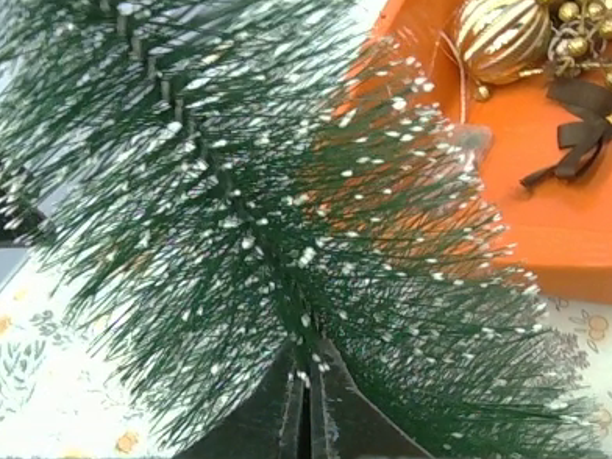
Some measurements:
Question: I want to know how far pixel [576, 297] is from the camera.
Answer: 372 millimeters

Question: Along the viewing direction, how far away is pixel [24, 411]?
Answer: 530 millimeters

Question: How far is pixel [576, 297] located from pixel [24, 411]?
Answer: 461 millimeters

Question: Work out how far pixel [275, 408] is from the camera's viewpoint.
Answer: 96 millimeters

